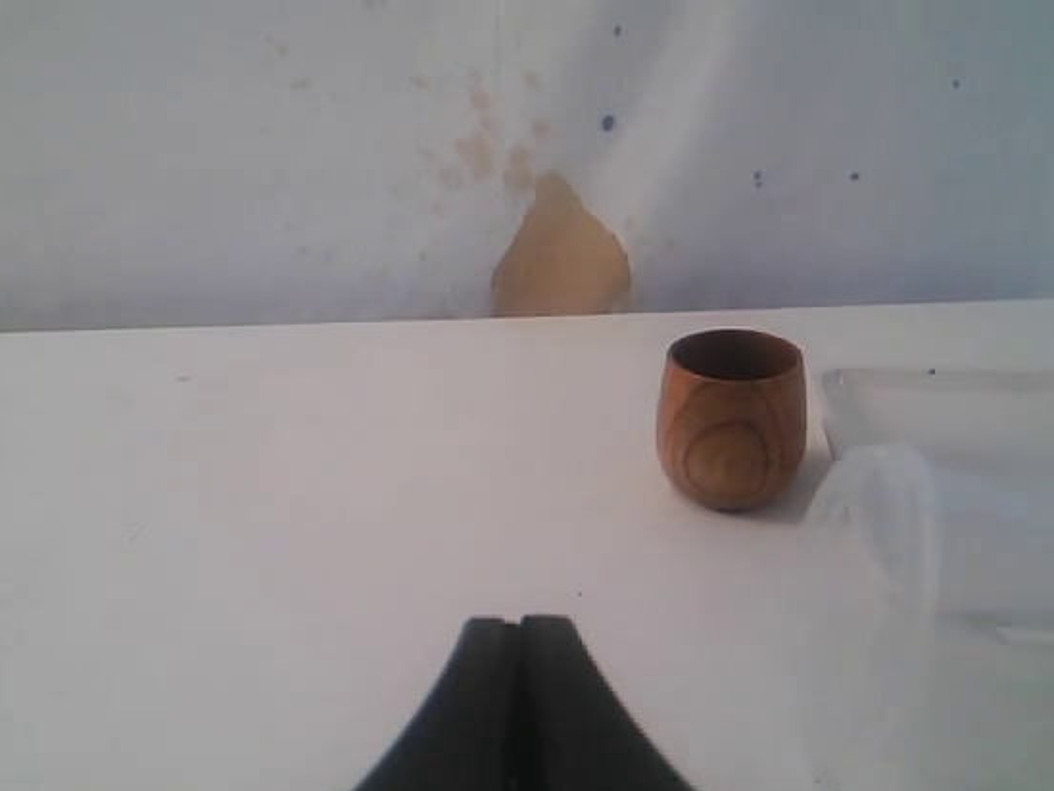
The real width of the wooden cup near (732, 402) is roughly 6.1 cm.
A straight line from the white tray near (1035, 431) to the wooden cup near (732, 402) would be 18.1 cm long.
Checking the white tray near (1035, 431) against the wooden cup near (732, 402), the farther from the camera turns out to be the white tray.
